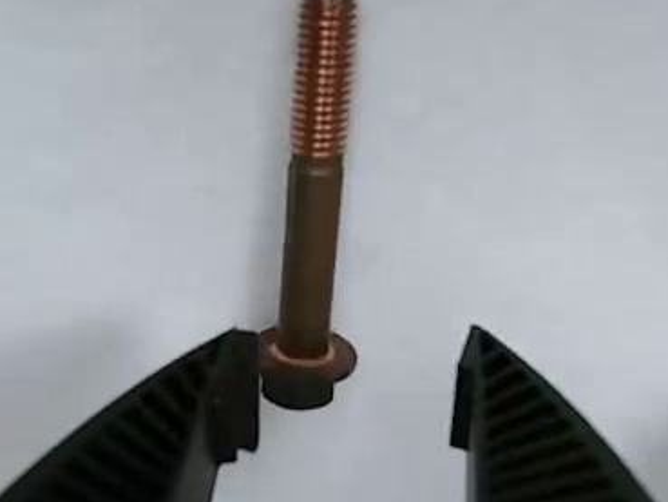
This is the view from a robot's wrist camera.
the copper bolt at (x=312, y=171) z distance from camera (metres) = 0.136
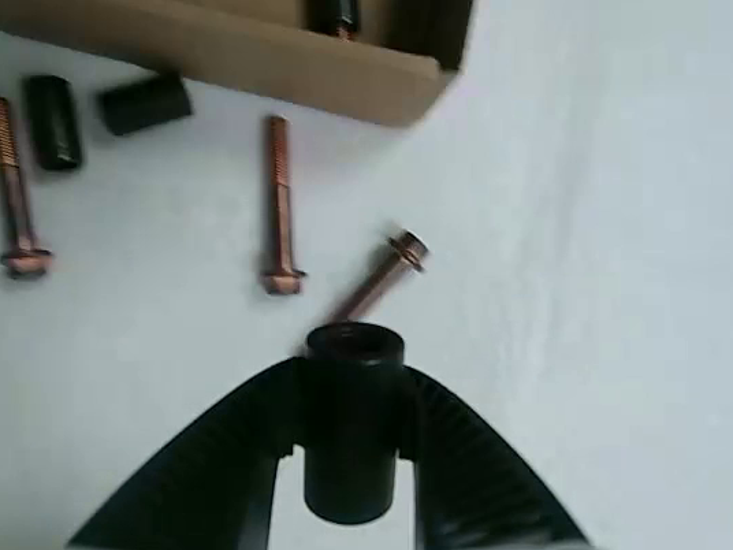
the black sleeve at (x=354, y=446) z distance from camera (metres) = 0.126
